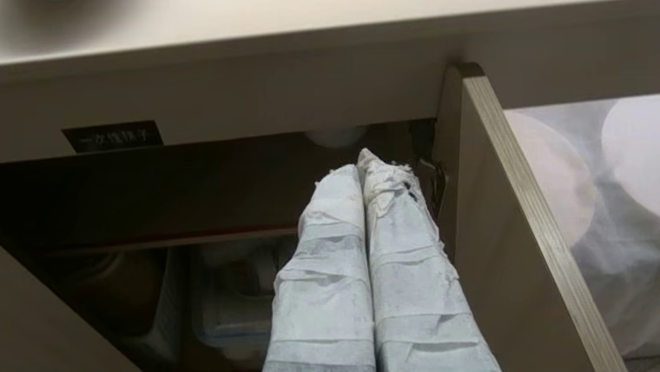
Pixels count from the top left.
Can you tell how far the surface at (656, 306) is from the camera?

30.3 in

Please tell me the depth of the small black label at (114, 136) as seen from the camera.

15.3 in

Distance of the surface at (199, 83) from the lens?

14.2 in

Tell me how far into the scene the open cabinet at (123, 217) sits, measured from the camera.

28.8 in

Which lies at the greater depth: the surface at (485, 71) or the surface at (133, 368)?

The surface at (133, 368)

